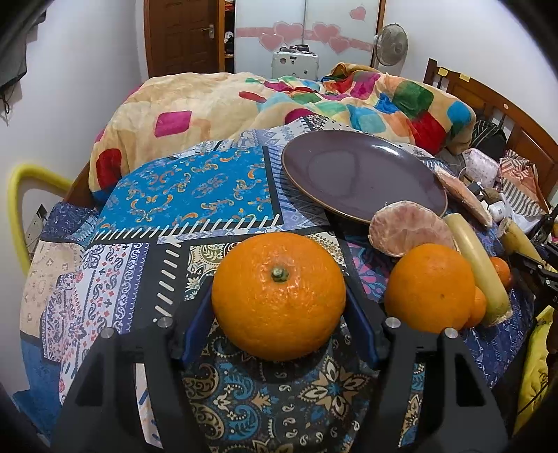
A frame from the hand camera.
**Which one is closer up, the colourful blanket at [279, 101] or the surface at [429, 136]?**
The colourful blanket at [279, 101]

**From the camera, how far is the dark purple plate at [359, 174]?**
22.9 centimetres

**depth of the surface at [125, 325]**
10.9 centimetres

